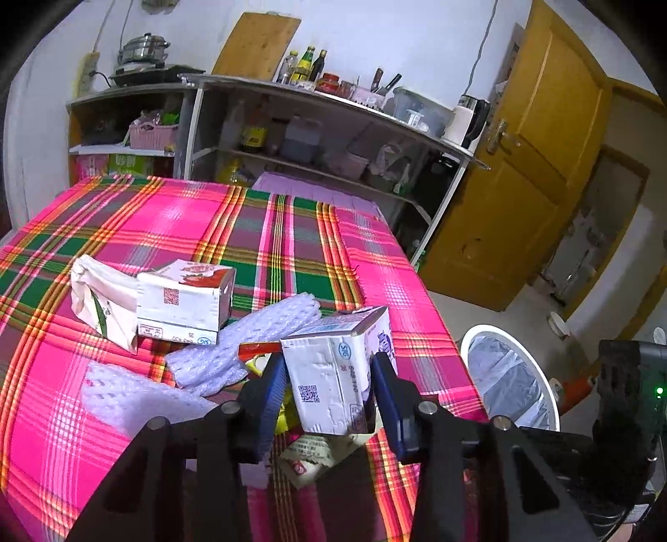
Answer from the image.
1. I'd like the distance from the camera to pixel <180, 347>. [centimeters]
Maybe 15.3 centimeters.
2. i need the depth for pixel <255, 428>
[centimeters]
It's 7.1 centimeters away.
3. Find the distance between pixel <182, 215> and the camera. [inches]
10.7 inches, roughly.
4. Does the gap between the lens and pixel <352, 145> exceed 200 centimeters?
no
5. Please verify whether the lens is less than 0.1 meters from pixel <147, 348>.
no
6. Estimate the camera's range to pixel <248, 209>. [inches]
It's roughly 13.0 inches from the lens.
